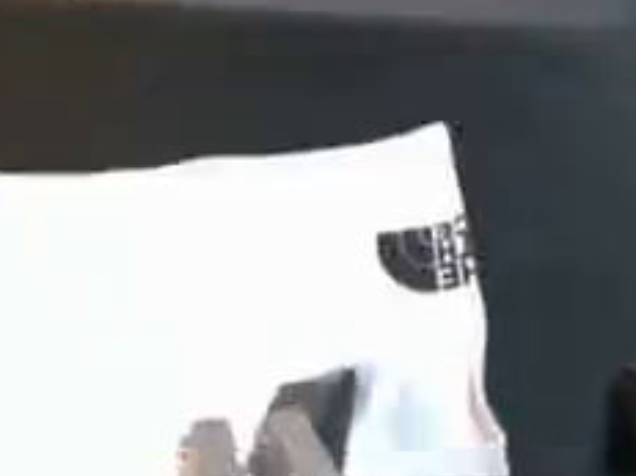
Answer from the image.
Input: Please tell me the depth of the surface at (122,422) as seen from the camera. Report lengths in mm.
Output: 234 mm
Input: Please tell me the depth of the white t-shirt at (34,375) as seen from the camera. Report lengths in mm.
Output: 248 mm
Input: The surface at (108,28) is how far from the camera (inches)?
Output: 14.7 in
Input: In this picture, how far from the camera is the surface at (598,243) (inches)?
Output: 10.0 in
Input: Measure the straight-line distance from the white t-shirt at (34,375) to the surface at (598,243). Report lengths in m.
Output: 0.158 m
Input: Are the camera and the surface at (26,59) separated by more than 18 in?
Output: nope
